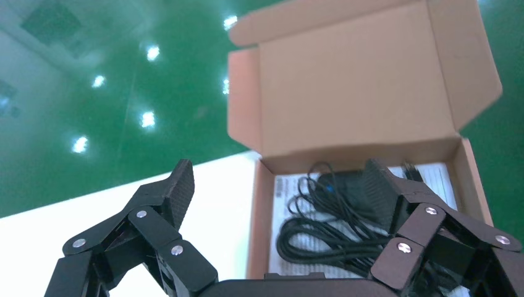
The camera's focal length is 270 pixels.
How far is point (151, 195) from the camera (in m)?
0.11
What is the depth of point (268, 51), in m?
0.37
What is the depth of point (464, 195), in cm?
27.8
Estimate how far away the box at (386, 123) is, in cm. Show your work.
True size ~ 25.4 cm
Opposite edges: (242, 143), (481, 111)
Size in pixels = sqrt((481 - 242)**2 + (143 - 111)**2) = 241 px
Distance = focal length * true size / size in pixels = 270 * 25.4 / 241 = 28.5 cm
